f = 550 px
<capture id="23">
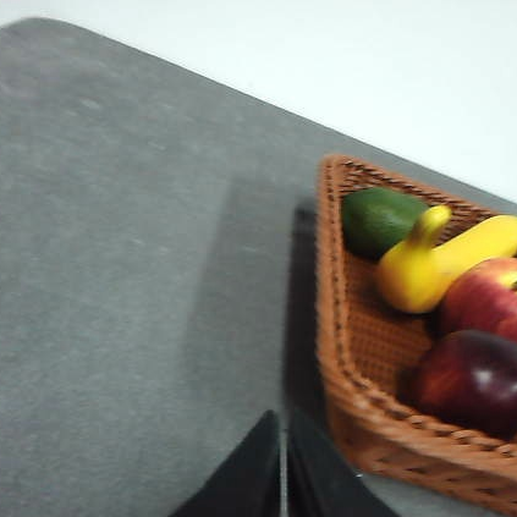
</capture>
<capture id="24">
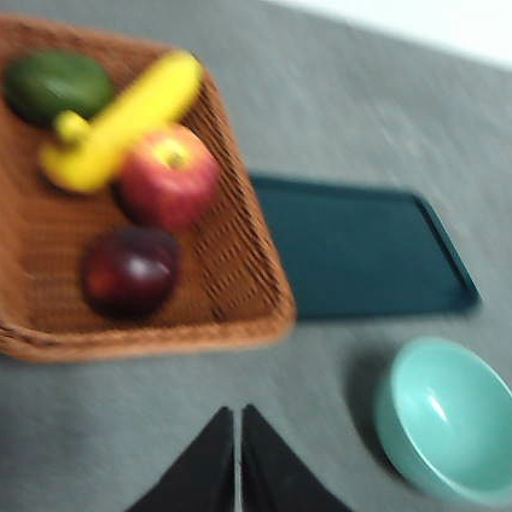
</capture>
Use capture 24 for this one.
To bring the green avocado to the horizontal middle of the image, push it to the right.
